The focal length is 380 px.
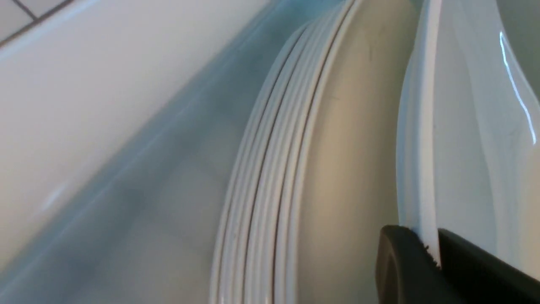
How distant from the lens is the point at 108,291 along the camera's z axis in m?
0.18

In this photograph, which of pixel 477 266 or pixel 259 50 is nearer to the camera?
pixel 477 266

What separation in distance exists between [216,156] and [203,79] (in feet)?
0.17

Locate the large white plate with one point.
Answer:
[464,126]

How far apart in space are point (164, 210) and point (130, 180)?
24 mm

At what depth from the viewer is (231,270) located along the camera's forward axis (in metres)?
0.17

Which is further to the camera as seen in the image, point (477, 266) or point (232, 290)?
point (232, 290)

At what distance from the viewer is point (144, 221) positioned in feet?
0.66

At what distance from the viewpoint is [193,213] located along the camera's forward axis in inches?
8.55

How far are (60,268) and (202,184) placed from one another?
82 mm

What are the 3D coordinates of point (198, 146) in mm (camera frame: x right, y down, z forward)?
(-44, -6, 231)

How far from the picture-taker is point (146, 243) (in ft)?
0.65

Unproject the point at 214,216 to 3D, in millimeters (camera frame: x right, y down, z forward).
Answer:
(-33, 35, 223)

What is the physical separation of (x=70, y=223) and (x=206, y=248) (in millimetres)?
70

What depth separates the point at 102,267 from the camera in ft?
0.61

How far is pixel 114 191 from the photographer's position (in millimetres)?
199

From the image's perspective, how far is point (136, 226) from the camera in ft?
0.65

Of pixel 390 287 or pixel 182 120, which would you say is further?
pixel 182 120
